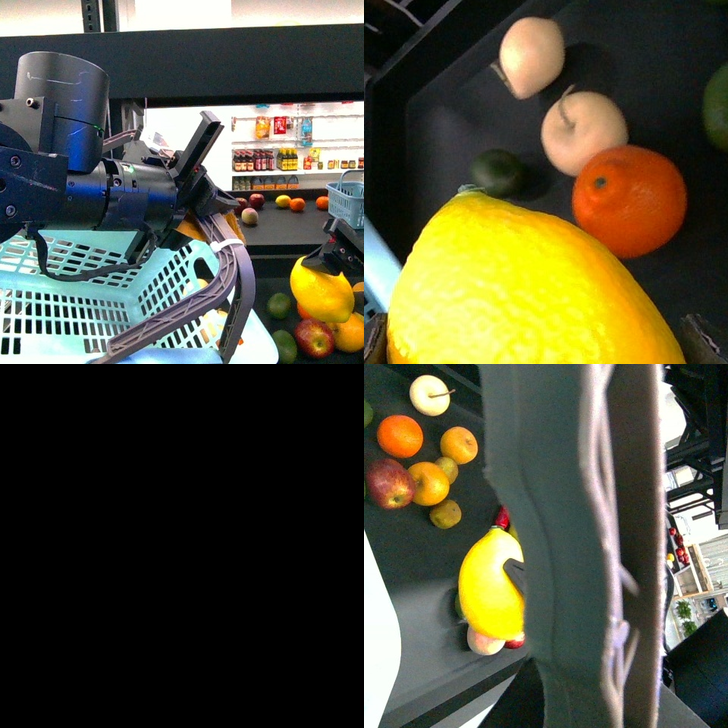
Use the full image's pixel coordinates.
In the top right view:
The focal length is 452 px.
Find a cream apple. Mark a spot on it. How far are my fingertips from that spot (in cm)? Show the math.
Where the fingertips would meet: pixel (534, 331), depth ~ 10.0 cm
Cream apple: pixel (584, 134), depth ~ 42.6 cm
Ahead = object depth - fingertip depth = 42.6 - 10.0 = 32.6 cm
Right of the fingertips ~ 7.2 cm
Down from the fingertips ~ -11.4 cm
Straight-line distance = sqrt(ahead**2 + right**2 + down**2) = sqrt(32.6**2 + 7.2**2 + (-11.4)**2) = 35.3 cm
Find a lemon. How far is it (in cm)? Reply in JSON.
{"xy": [544, 349], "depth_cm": 7.3}
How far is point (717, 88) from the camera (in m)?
0.361
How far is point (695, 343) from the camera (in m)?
0.091
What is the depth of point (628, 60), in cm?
48.3
